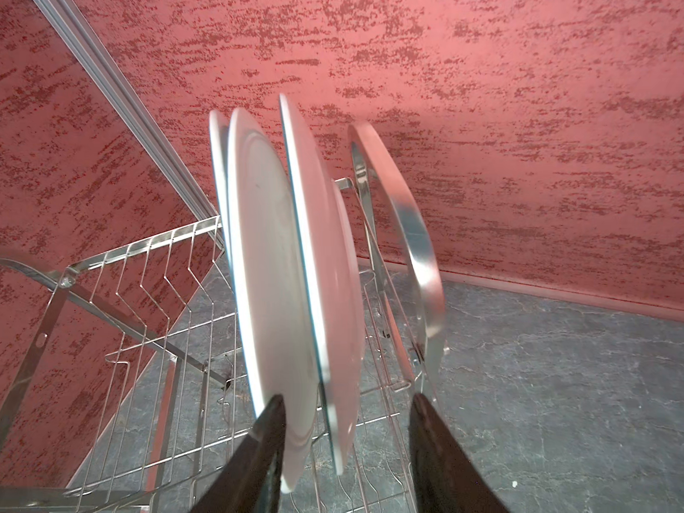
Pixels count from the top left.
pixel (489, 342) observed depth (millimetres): 492
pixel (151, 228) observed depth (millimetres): 610
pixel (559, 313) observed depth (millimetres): 496
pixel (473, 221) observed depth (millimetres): 474
